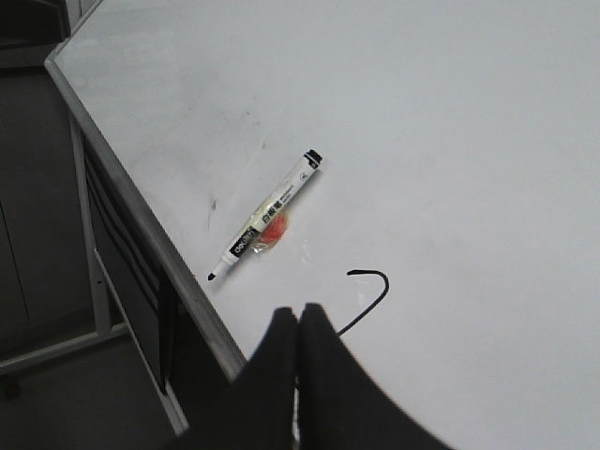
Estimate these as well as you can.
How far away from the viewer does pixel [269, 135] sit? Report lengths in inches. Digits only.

16.9

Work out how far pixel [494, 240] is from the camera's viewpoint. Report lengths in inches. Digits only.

11.3

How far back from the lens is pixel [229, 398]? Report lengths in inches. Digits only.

2.9

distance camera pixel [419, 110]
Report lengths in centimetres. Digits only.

35.2

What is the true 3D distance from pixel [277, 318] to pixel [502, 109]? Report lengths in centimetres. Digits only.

27.3

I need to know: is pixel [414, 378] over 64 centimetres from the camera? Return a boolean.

False

